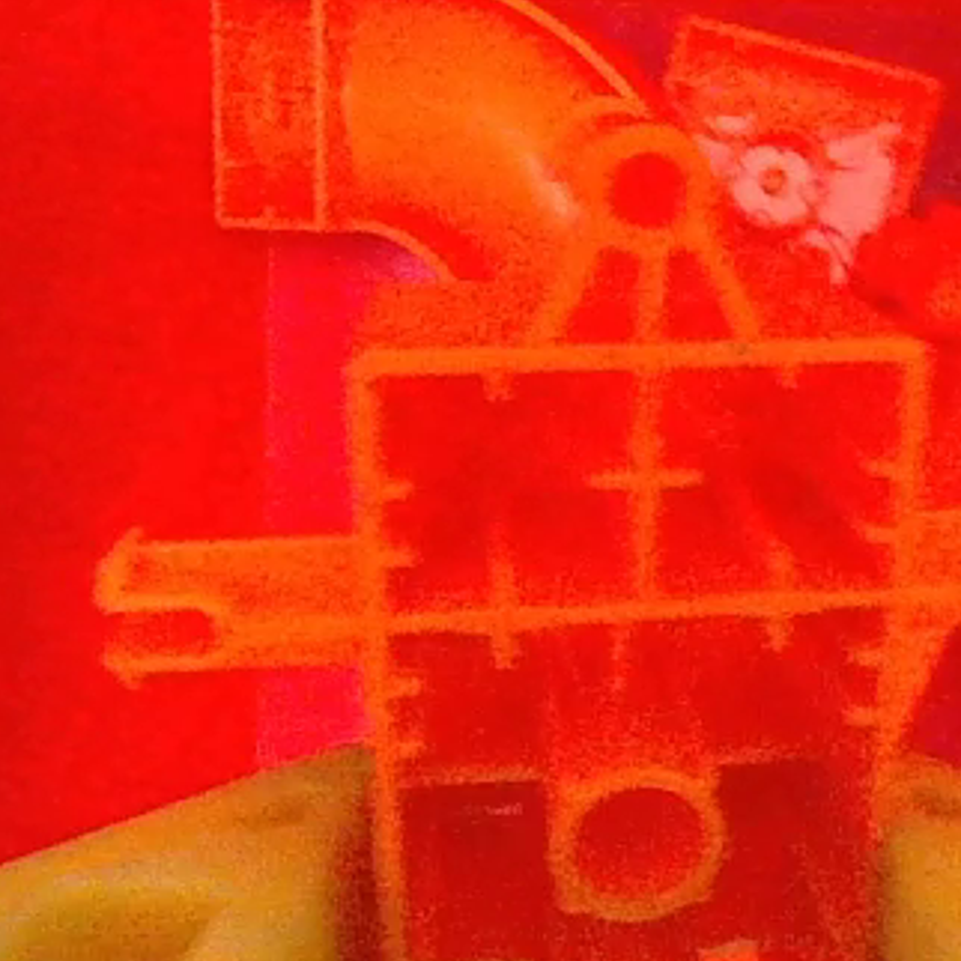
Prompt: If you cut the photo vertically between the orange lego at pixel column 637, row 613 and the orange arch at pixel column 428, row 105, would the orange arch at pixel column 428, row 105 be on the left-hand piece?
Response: yes

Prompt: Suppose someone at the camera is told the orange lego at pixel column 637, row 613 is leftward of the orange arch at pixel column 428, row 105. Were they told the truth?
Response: no

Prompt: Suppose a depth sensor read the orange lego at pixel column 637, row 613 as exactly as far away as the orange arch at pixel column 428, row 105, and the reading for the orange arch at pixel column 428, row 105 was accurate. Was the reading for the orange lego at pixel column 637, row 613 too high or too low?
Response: too high

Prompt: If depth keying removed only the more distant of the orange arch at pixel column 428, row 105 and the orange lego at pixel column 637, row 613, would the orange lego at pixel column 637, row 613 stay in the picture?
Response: yes

